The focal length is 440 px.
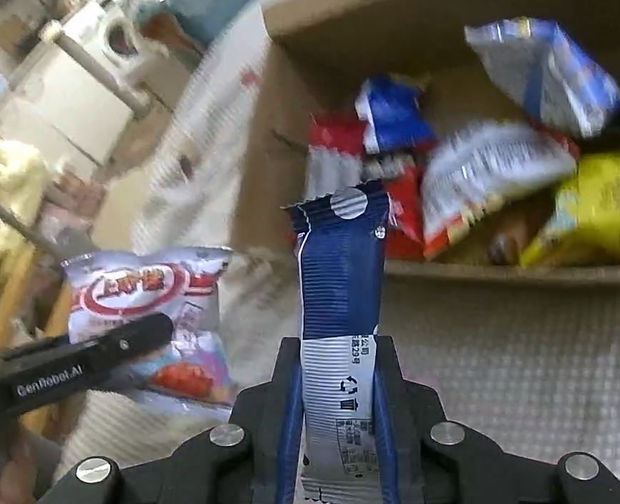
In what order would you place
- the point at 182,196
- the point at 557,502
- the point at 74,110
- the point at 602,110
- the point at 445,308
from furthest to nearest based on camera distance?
the point at 74,110 → the point at 182,196 → the point at 445,308 → the point at 602,110 → the point at 557,502

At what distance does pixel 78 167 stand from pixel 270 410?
268.3 cm

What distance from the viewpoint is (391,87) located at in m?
0.316

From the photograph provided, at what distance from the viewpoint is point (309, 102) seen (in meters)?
0.391

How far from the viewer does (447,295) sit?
0.948ft

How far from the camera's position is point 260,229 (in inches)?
13.85

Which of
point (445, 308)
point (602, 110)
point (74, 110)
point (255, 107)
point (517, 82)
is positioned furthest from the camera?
point (74, 110)

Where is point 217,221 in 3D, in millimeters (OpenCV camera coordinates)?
(-105, -33, 490)

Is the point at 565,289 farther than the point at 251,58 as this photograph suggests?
No

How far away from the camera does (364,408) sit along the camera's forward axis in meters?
0.105

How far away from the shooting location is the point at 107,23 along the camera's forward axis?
7.883ft

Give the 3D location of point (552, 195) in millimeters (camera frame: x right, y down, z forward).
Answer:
(138, -32, 223)

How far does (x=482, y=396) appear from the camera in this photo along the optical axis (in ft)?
0.794

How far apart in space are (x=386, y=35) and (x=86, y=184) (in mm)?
2292

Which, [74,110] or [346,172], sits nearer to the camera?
[346,172]

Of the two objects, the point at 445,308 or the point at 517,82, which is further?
the point at 445,308

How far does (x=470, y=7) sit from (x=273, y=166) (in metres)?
0.200

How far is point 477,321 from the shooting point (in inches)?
10.49

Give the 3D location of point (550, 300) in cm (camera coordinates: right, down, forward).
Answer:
(14.7, 3.1, 24.2)

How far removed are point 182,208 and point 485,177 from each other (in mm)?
394

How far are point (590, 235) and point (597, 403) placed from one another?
98 mm

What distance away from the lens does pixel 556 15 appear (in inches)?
9.29

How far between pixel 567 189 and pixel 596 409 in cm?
12.3
